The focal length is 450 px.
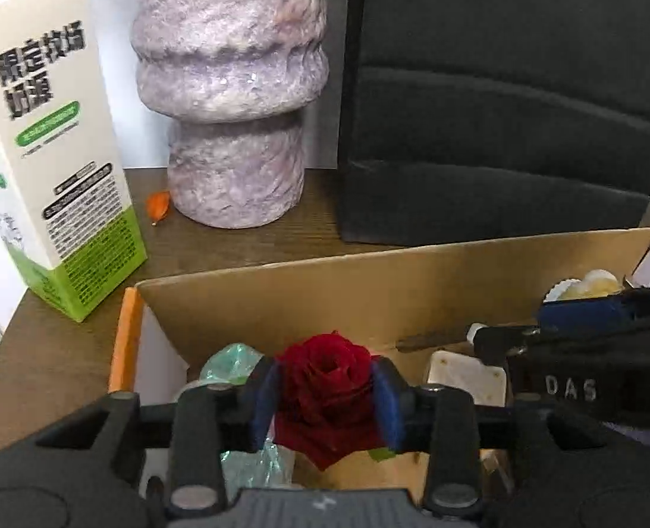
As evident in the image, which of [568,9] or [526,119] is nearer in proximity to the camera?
[568,9]

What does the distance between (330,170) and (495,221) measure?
0.15 meters

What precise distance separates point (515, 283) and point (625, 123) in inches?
5.98

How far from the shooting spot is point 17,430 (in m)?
0.19

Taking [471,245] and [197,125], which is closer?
[471,245]

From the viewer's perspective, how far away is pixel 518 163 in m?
0.28

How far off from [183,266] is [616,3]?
1.114 feet

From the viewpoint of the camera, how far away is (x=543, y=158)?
279 mm

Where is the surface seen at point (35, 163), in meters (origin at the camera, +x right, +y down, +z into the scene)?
(-0.144, -0.049, 0.184)

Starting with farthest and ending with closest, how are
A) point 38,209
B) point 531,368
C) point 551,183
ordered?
point 551,183
point 38,209
point 531,368

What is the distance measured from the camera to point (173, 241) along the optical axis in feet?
1.03

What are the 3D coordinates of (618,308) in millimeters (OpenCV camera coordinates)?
(134, 21, 171)

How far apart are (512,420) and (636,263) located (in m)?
0.25

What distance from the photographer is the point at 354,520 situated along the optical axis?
5.5cm

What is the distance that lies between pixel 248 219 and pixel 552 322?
0.21 metres

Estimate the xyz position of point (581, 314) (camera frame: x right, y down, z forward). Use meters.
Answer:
(0.123, 0.025, 0.187)

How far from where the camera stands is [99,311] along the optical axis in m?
0.26

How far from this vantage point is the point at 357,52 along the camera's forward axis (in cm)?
24.0

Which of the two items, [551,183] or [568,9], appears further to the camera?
[551,183]

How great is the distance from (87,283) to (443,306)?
0.21 meters

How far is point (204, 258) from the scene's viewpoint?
0.993ft

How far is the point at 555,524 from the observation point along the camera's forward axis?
49mm

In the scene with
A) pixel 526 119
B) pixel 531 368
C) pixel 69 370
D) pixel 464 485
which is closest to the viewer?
pixel 464 485
